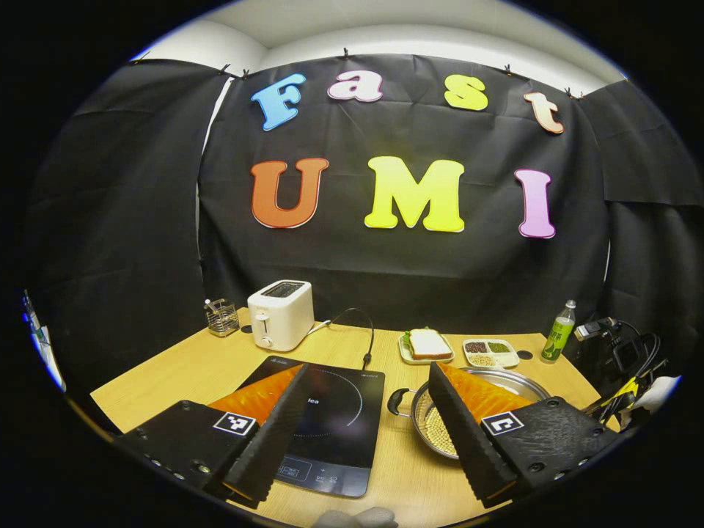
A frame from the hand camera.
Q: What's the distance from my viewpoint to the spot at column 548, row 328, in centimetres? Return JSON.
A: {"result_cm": 65.0}
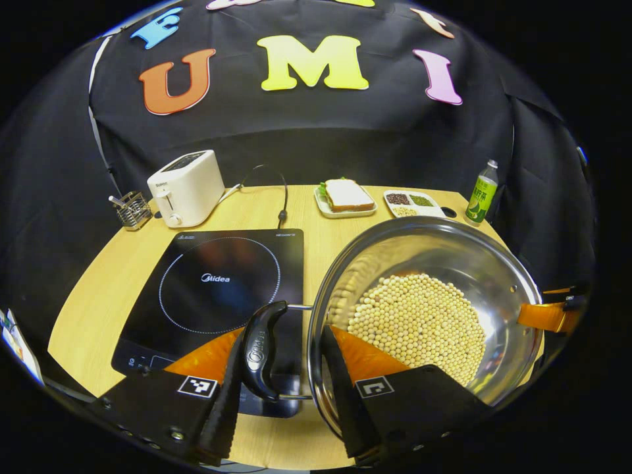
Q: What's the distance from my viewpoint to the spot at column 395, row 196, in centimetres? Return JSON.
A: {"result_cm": 53.0}
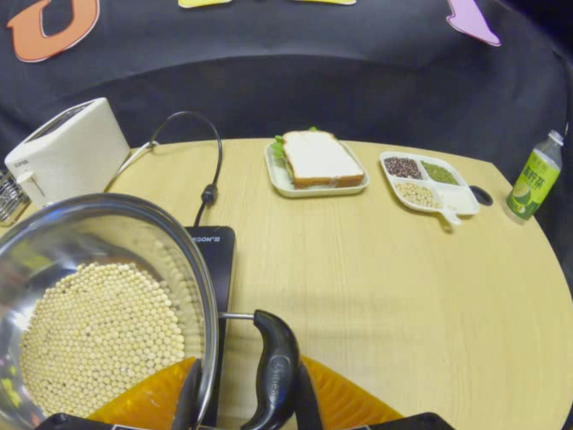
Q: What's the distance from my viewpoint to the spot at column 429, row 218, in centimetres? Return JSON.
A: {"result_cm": 38.4}
